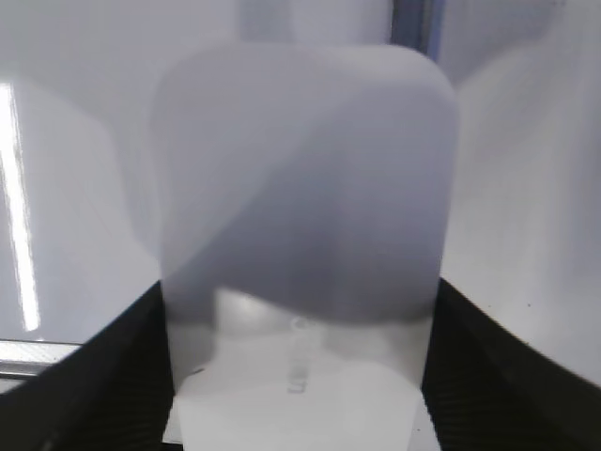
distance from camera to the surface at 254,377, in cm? 10.9
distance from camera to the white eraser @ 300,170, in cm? 9.2
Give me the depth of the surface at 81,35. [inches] 7.0
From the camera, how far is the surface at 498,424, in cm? 7.5
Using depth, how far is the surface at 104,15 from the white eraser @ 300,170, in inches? 5.1
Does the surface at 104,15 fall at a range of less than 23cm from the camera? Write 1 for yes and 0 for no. 1
